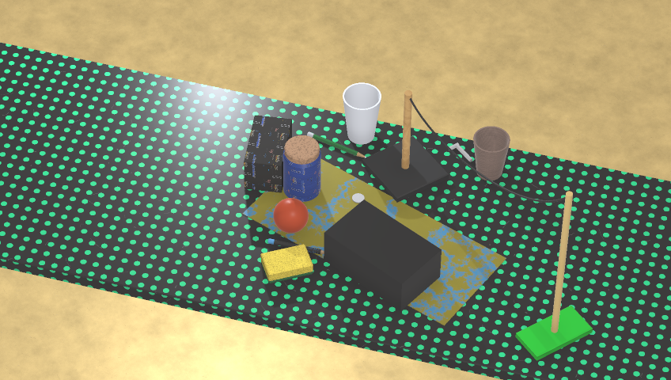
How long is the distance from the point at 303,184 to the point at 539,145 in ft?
3.880

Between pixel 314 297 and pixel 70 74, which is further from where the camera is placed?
pixel 70 74

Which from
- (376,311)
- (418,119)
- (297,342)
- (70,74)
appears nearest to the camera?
(376,311)

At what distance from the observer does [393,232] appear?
486.1cm

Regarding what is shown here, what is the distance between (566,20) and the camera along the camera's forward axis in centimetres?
631.7

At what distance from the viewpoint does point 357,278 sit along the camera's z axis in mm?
4870

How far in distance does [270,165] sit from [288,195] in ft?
0.235

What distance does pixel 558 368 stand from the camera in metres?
4.745

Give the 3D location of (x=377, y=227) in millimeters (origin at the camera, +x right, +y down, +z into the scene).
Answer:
(78, 70, 4869)

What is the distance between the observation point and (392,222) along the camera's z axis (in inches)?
192.02

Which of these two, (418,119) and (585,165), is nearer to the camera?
(585,165)

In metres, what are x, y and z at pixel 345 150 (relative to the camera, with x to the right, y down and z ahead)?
(0.019, -0.076, 5.105)

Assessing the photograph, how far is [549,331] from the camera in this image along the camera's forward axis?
478.5 centimetres

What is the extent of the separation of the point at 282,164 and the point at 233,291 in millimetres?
286

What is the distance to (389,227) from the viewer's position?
15.975ft

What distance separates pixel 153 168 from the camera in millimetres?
5076

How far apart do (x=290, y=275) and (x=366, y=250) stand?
156mm
